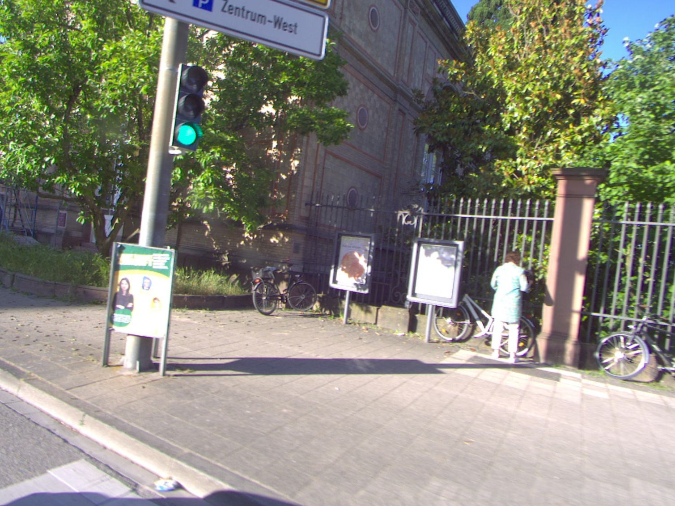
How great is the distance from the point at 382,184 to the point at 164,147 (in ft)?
31.8

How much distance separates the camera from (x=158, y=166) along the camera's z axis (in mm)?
4422

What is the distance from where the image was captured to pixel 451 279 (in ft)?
26.2

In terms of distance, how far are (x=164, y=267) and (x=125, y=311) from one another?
0.60m

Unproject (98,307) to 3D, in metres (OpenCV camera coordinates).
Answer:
(-4.10, 0.90, 7.25)

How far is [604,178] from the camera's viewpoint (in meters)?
7.52

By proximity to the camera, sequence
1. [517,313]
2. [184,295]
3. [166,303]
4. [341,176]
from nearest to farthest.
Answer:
[166,303]
[517,313]
[184,295]
[341,176]

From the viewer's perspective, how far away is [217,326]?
7.04m

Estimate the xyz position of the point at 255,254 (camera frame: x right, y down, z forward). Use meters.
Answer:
(-2.01, 0.04, 10.54)

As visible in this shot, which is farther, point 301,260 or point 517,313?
point 301,260

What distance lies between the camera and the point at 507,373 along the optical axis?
6563 mm

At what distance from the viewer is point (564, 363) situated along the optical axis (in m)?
7.38

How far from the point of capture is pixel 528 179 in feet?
30.7

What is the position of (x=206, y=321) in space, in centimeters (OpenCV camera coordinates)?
(-221, 110, 725)

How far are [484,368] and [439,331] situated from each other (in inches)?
73.2

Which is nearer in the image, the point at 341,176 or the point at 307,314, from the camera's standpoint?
the point at 307,314

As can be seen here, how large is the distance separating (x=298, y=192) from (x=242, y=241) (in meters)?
1.96

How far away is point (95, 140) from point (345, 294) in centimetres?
618

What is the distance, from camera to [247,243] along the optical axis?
10.7 metres

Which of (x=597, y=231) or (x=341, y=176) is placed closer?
(x=597, y=231)

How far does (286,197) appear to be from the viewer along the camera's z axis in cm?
1013

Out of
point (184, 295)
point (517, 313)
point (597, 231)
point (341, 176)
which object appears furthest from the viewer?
point (341, 176)

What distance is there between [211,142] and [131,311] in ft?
11.9
